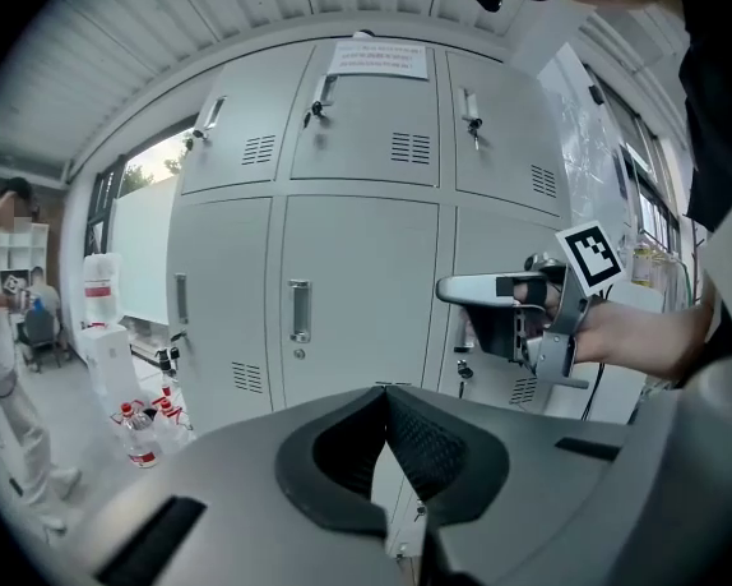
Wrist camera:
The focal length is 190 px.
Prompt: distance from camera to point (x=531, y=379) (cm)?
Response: 31.3 centimeters

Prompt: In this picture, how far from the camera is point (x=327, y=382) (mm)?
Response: 336 millimeters

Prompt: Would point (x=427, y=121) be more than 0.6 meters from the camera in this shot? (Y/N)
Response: N

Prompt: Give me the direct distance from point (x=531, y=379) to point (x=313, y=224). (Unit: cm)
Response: 53.9 centimeters

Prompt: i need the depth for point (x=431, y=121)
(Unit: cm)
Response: 28.2 centimeters

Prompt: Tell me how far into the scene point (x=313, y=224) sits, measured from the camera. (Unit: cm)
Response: 31.3 centimeters

